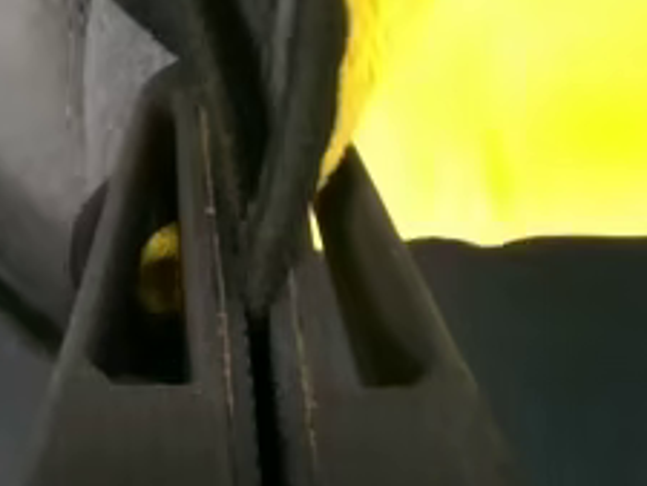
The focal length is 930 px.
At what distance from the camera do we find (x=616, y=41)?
26.7 cm

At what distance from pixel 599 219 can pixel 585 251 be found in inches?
0.46

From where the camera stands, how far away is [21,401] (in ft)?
1.006

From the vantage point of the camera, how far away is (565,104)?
0.273m

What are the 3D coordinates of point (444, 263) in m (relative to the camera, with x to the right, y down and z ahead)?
(0.035, 0.006, 0.293)

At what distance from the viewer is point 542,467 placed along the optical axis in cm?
31.2

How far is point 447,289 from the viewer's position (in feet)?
0.968

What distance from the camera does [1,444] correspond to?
31.2 cm

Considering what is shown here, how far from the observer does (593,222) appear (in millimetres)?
285

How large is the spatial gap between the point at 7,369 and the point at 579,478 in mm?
186

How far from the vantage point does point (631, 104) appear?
0.902 ft

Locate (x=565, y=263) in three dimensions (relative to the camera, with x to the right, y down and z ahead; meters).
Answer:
(0.069, 0.005, 0.293)

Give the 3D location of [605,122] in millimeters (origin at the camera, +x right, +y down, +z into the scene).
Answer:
(77, -34, 277)

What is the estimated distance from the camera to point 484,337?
0.300 meters
